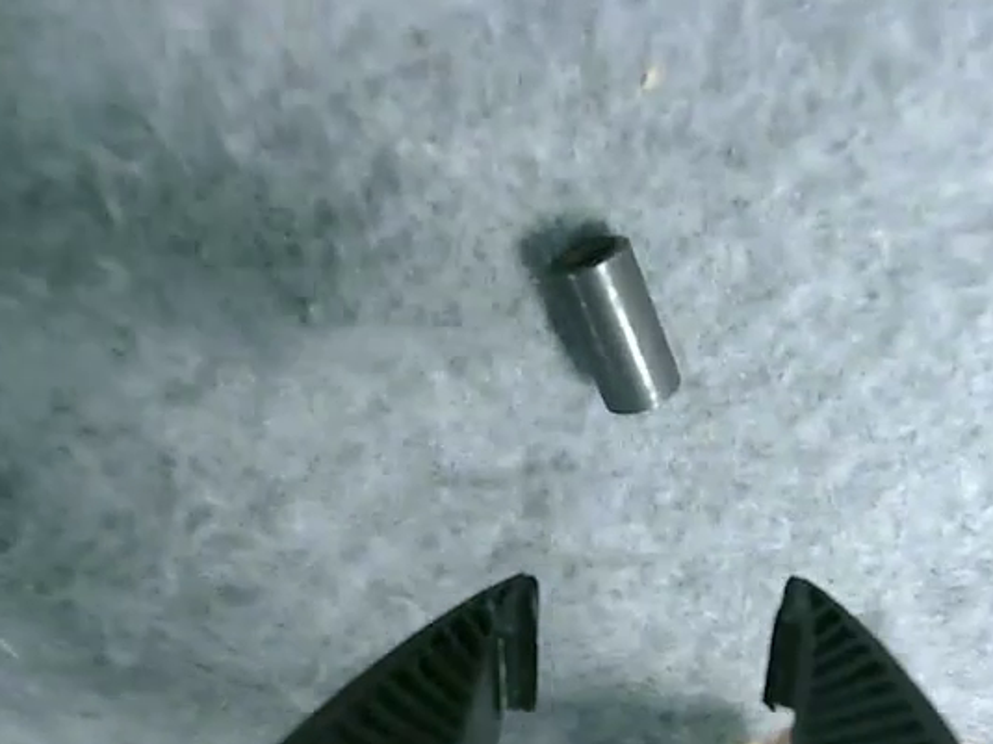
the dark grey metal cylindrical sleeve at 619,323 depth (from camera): 17cm
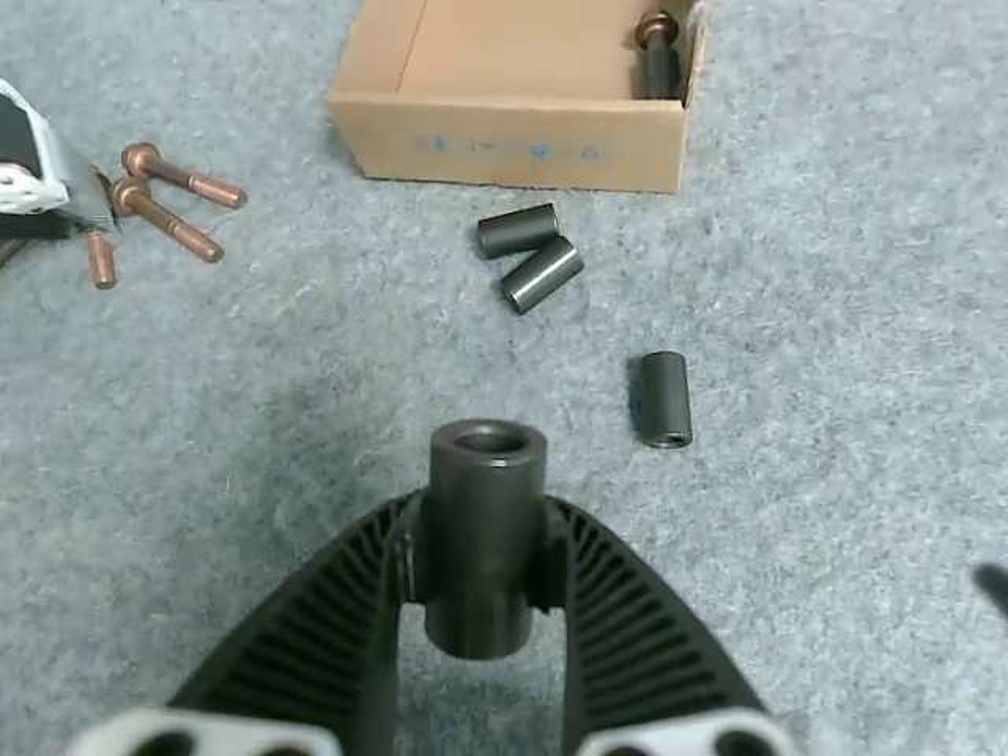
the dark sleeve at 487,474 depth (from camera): 11cm
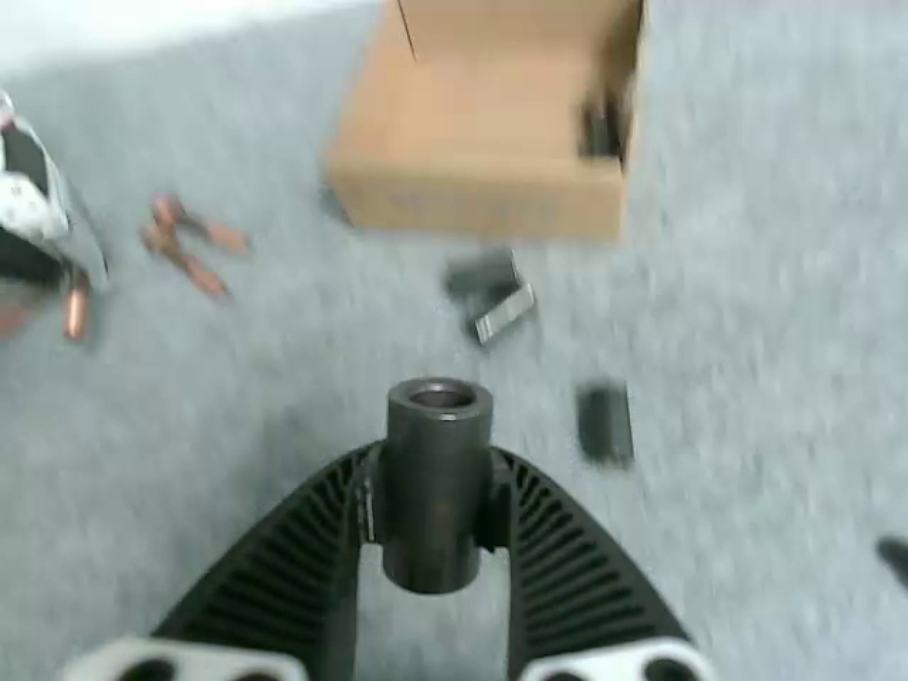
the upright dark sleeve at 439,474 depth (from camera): 11cm
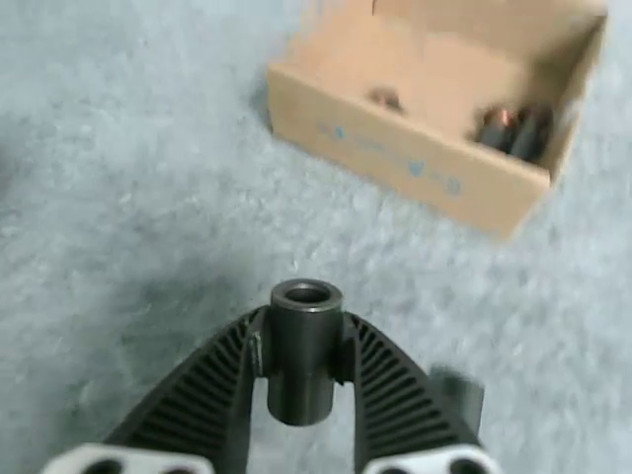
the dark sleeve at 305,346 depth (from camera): 11cm
